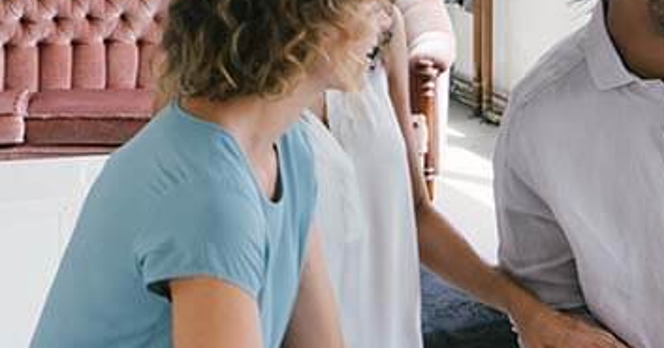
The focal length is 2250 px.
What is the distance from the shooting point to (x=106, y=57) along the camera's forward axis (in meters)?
8.40

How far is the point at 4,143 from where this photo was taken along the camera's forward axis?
769 centimetres

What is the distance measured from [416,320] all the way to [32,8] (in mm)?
5030

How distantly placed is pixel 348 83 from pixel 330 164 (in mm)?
1030

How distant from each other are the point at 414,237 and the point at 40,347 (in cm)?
111

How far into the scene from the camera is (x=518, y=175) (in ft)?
11.0

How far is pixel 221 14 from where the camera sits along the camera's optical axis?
2344mm

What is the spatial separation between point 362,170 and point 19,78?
5.00 metres

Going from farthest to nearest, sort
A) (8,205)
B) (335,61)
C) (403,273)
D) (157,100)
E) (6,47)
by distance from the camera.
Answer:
(6,47) > (8,205) > (403,273) > (157,100) > (335,61)

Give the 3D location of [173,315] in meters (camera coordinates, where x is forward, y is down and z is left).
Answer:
(2.35, 0.15, 0.16)

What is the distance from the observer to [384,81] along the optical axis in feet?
11.9

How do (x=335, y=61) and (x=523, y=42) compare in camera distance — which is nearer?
(x=335, y=61)

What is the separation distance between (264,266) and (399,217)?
43.3 inches

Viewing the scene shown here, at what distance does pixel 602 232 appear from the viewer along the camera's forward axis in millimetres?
3276

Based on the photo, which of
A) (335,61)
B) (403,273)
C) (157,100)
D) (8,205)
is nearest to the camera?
(335,61)

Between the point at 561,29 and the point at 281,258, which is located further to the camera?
the point at 561,29

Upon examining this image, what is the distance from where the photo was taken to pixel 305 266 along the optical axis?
8.81ft

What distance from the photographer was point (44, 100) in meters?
8.00

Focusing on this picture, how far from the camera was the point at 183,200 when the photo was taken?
7.79ft

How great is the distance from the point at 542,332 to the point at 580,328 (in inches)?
2.3

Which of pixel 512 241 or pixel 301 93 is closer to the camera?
pixel 301 93

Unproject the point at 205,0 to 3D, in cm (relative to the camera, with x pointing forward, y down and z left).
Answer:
(237, -18, 13)

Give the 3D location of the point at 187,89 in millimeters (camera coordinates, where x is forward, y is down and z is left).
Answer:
(2415, -90, 154)
